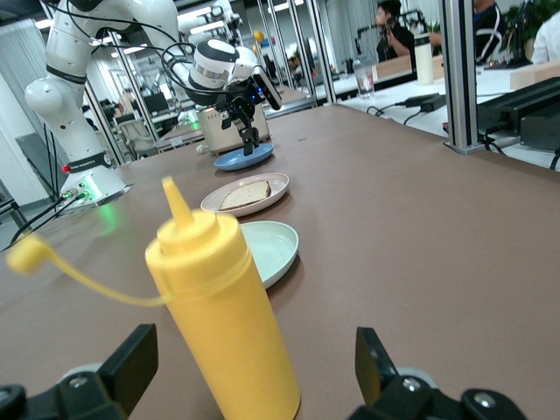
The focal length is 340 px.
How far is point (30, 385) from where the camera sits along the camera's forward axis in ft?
1.234

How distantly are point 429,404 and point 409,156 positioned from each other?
700 millimetres

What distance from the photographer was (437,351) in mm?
280

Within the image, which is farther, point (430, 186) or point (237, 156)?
point (237, 156)

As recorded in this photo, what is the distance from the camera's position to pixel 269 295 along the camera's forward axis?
412 mm

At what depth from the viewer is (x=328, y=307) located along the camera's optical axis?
364 mm

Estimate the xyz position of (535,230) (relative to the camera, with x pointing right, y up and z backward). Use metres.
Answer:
(0.295, -0.022, -0.390)

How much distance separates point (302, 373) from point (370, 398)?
0.189 metres

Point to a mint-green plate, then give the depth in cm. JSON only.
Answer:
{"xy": [271, 245], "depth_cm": 50.7}

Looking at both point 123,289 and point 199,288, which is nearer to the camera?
point 199,288

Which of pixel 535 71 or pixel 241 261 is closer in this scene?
pixel 241 261

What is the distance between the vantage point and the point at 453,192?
20.93 inches

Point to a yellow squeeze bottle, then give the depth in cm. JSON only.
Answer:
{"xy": [223, 315], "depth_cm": 20.4}

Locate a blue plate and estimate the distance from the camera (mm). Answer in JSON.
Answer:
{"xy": [243, 157], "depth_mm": 1043}

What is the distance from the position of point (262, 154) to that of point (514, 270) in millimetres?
780

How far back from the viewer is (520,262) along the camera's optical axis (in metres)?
0.349

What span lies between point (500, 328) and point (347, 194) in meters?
0.377

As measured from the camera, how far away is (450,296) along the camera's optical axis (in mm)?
332

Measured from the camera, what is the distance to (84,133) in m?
1.087

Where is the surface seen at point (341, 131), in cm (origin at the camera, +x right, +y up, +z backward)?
(19.8, 26.5, -112.4)
